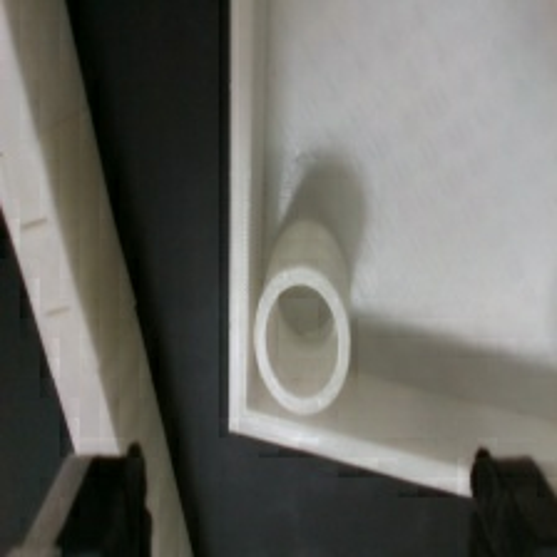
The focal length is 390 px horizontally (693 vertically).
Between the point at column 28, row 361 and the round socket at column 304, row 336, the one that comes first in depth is the round socket at column 304, row 336.
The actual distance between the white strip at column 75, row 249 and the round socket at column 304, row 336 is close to 3.4 inches.
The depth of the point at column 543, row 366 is 5.8 inches.
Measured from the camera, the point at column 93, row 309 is 5.9 inches away.
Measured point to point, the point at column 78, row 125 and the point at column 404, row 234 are 4.9 inches apart.
